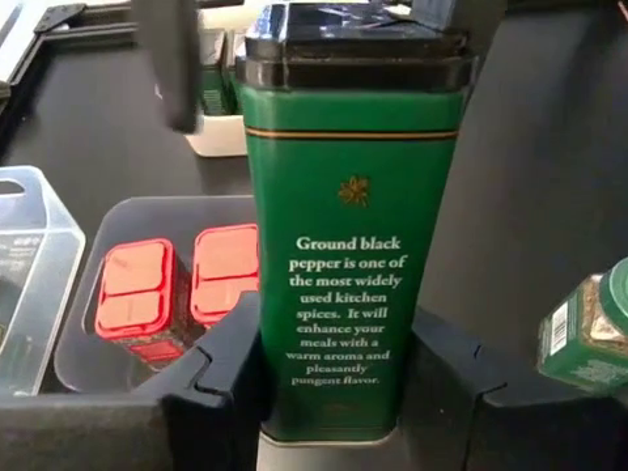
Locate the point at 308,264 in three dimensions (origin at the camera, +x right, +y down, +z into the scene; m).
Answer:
(-0.001, 0.005, 0.070)

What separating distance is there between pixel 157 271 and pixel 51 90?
0.407 m

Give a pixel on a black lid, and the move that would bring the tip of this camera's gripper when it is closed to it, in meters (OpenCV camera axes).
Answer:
(363,71), offset (0.005, -0.042, -0.053)

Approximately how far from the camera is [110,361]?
0.283 m

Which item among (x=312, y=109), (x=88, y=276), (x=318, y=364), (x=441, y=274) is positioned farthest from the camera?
(x=441, y=274)

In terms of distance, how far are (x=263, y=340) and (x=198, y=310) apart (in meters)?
0.179

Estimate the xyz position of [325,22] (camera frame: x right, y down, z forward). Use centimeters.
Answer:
(0.1, -3.1, 6.1)

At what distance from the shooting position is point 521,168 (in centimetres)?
39.8

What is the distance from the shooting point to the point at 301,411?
85 mm

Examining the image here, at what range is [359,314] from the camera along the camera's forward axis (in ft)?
0.247

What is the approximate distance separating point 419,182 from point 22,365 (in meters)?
0.341

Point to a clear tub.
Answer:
(121, 229)

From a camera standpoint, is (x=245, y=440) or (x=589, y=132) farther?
(x=589, y=132)

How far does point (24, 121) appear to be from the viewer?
49.1 centimetres

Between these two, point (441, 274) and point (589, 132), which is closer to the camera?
point (441, 274)

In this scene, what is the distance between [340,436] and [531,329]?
0.277 m

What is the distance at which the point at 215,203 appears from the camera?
30.2cm

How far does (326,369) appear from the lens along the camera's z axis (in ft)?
0.264

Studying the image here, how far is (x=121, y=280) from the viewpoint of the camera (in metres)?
0.261
